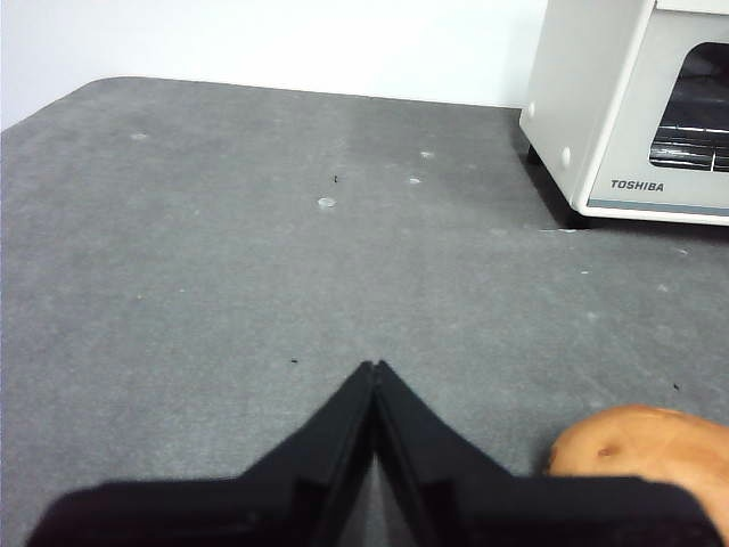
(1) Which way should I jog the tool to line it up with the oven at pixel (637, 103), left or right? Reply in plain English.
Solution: Going by the photo, right.
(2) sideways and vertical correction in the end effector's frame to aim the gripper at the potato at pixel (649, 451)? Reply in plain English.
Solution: It's 0.103 m right and 0.060 m down in the gripper's frame.
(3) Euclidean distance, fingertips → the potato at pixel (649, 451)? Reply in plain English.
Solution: Looks like 0.131 m.
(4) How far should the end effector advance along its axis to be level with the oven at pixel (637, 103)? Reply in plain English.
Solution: 0.277 m more.
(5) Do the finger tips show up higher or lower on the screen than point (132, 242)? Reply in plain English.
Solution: In the image, the finger tips appear lower than point (132, 242).
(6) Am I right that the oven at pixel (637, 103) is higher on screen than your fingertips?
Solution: Yes.
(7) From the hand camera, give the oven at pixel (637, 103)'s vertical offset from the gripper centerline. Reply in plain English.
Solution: A correction of 0.056 m up.
